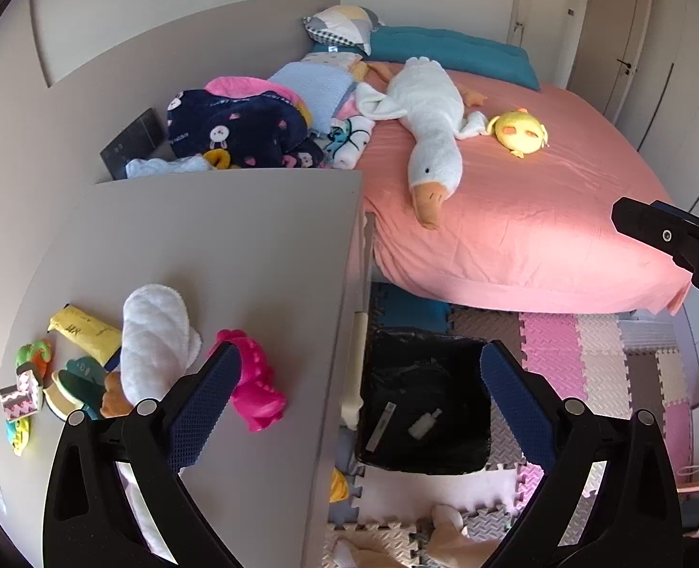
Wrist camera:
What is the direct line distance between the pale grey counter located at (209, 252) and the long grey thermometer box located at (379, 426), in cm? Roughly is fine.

74 cm

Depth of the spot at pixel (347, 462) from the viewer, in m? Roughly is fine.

0.78 m

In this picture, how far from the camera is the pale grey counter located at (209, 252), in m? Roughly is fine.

0.26 m

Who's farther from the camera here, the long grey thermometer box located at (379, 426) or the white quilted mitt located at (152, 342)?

the long grey thermometer box

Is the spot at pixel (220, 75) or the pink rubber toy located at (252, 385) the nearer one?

the pink rubber toy located at (252, 385)

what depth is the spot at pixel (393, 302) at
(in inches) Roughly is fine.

42 in

